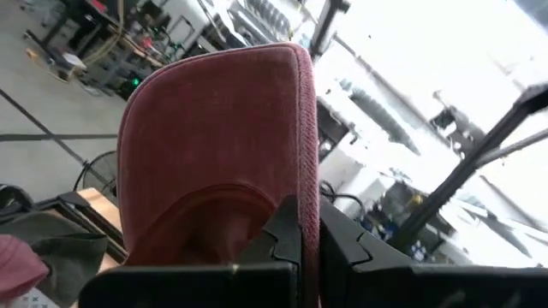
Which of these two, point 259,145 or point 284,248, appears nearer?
point 284,248

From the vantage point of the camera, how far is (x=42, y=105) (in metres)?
2.768

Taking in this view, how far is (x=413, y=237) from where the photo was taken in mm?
715

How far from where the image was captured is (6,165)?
187.3 cm

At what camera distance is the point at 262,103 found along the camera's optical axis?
0.149 meters

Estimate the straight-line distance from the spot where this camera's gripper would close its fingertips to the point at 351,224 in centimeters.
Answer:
3.3

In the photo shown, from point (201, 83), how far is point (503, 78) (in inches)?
132.25

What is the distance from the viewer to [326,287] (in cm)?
7.7

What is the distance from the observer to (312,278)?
2.96 inches

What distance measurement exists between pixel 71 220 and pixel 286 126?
2.581 ft

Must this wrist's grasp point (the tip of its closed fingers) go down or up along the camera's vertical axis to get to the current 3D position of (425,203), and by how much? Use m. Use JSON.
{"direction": "down", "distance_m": 0.102}

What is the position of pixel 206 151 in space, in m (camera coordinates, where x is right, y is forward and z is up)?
(-0.041, 0.164, 0.003)

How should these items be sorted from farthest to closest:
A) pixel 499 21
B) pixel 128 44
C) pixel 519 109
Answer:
pixel 128 44 > pixel 499 21 > pixel 519 109

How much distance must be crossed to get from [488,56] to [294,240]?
3284 millimetres

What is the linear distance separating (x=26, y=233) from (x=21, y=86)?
312.7cm

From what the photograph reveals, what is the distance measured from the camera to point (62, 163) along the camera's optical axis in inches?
90.23

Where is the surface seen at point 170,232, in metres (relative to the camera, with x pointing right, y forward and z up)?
(-0.060, 0.158, -0.043)

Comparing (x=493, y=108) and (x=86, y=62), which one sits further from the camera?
(x=86, y=62)

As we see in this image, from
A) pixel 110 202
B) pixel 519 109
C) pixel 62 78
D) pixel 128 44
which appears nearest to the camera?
pixel 519 109

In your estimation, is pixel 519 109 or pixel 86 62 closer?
pixel 519 109

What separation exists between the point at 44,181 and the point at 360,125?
4366mm

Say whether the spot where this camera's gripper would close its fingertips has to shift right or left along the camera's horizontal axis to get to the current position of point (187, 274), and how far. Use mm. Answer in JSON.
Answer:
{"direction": "left", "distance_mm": 21}

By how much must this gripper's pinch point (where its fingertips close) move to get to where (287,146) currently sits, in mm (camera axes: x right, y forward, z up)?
(-4, 37, 24)

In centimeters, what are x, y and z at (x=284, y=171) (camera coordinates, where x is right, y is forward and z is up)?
(0.5, 15.1, -0.8)

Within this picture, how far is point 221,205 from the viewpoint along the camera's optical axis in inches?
6.38

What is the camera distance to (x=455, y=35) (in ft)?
8.559

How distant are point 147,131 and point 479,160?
0.791 m
